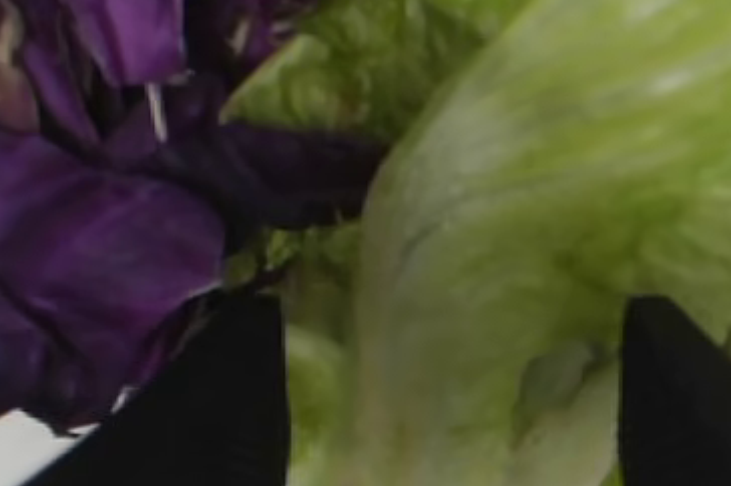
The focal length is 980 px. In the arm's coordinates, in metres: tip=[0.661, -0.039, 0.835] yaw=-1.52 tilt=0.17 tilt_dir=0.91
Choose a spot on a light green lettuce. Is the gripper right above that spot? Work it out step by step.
Light green lettuce: at (611, 173)
Spot straight below the gripper: (465, 326)
Error right in the picture ≈ 0.018 m
Error up in the picture ≈ 0.023 m
Picture right, in the arm's axes = (cos(yaw), sin(yaw)) = (cos(-1.52), sin(-1.52)) = (0.051, -0.999)
Picture up, in the arm's axes = (-sin(yaw), cos(yaw)) = (0.999, 0.051)
Move = error right · picture right + error up · picture up = 0.018 · (0.051, -0.999) + 0.023 · (0.999, 0.051) = (0.024, -0.017) m
Goal = tip + move = (0.661, -0.039) + (0.024, -0.017) = (0.685, -0.056) m
Length of the move = √(0.024² + (-0.017)²) = 0.029 m
Lined up (within 0.02 m)? 0.029 ≥ 0.02, so no
